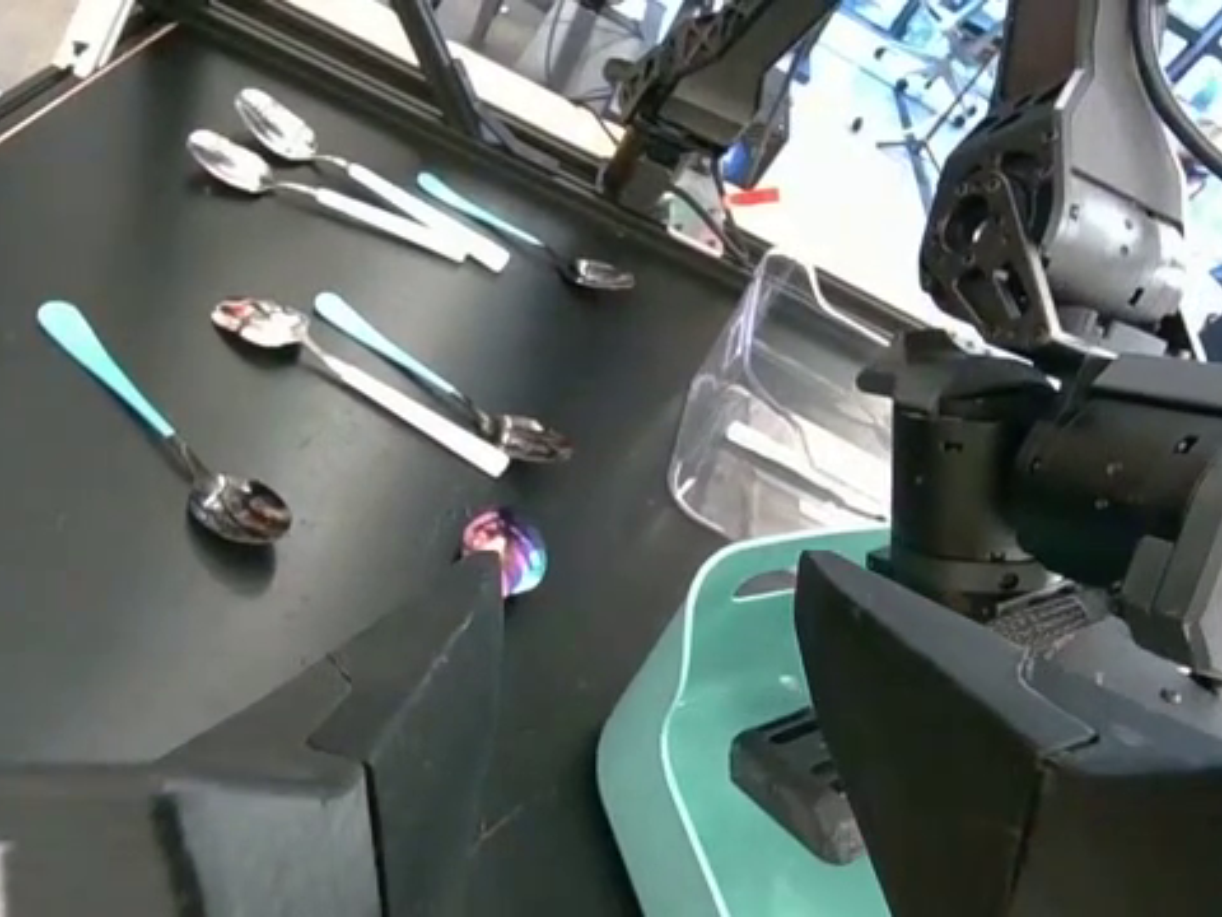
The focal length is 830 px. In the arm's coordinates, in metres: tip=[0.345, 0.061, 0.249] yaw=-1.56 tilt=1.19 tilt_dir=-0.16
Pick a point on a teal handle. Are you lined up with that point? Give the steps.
Teal handle: pixel (62, 319)
Spot straight below the gripper: below the picture
Offset right in the picture ≈ -0.189 m
Offset up in the picture ≈ 0.260 m
Picture right, in the arm's axes = (cos(yaw), sin(yaw)) = (cos(-1.56), sin(-1.56)) = (0.011, -1.000)
Picture up, in the arm's axes = (-sin(yaw), cos(yaw)) = (1.000, 0.011)
Move = offset right * picture right + offset up * picture up = -0.189 * (0.011, -1.000) + 0.260 * (1.000, 0.011) = (0.258, 0.192) m
Goal = tip + move = (0.345, 0.061) + (0.258, 0.192) = (0.603, 0.253) m
Distance to move = sqrt(0.258^2 + 0.192^2) = 0.322 m
Lined up (within 0.02 m)? 0.322 >= 0.02, so no
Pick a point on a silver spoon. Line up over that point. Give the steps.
Silver spoon: pixel (512, 431)
Spot straight below the gripper: below the picture
Offset right in the picture ≈ 0.040 m
Offset up in the picture ≈ 0.276 m
Picture right, in the arm's axes = (cos(yaw), sin(yaw)) = (cos(-1.56), sin(-1.56)) = (0.011, -1.000)
Picture up, in the arm's axes = (-sin(yaw), cos(yaw)) = (1.000, 0.011)
Move = offset right * picture right + offset up * picture up = 0.040 * (0.011, -1.000) + 0.276 * (1.000, 0.011) = (0.276, -0.037) m
Goal = tip + move = (0.345, 0.061) + (0.276, -0.037) = (0.621, 0.024) m
Distance to move = sqrt(0.276^2 + (-0.037)^2) = 0.278 m
Lined up before moving (within 0.02 m)? 0.278 >= 0.02, so no
